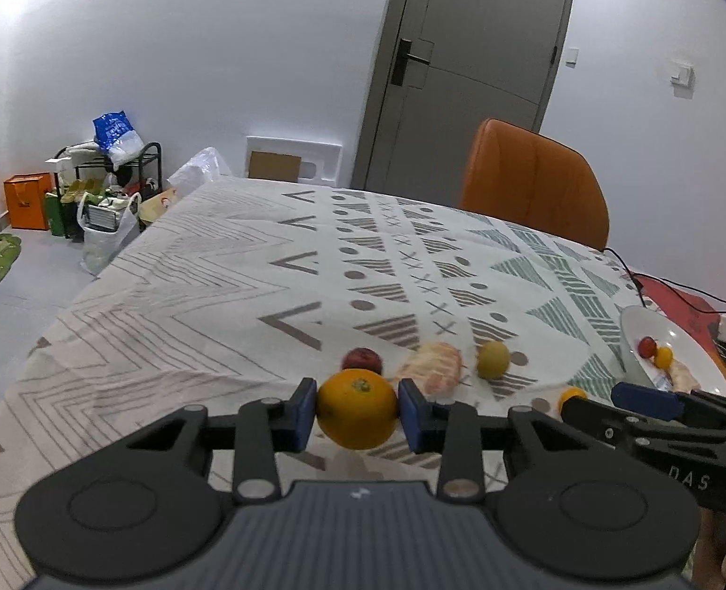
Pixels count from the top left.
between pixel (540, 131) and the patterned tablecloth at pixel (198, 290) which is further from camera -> Pixel (540, 131)
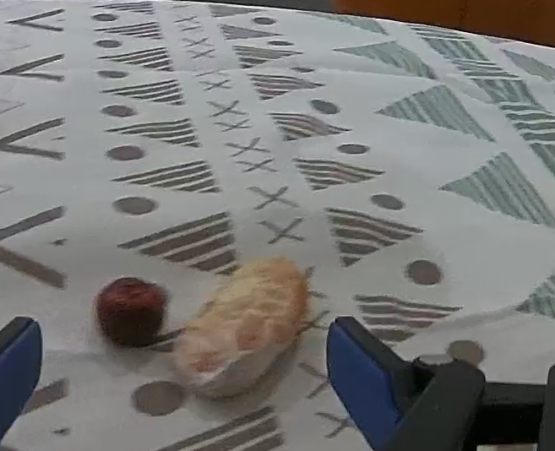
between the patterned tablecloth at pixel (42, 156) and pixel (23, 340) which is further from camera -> The patterned tablecloth at pixel (42, 156)
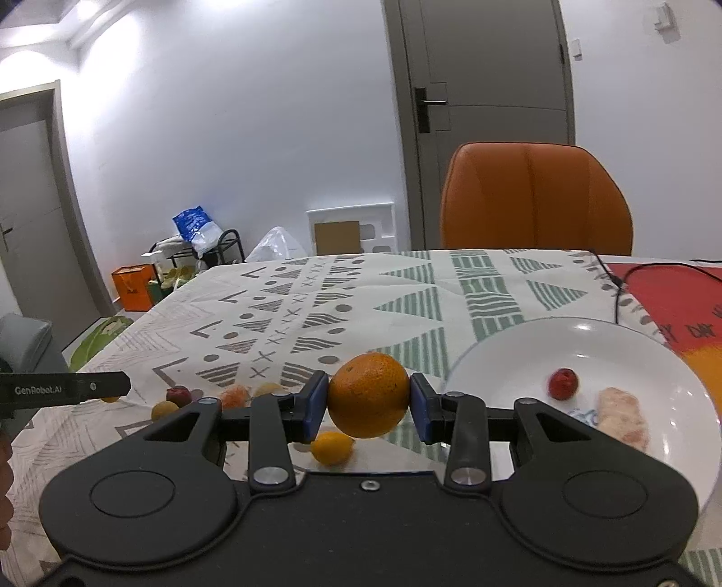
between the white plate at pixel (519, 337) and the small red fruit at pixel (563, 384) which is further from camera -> The white plate
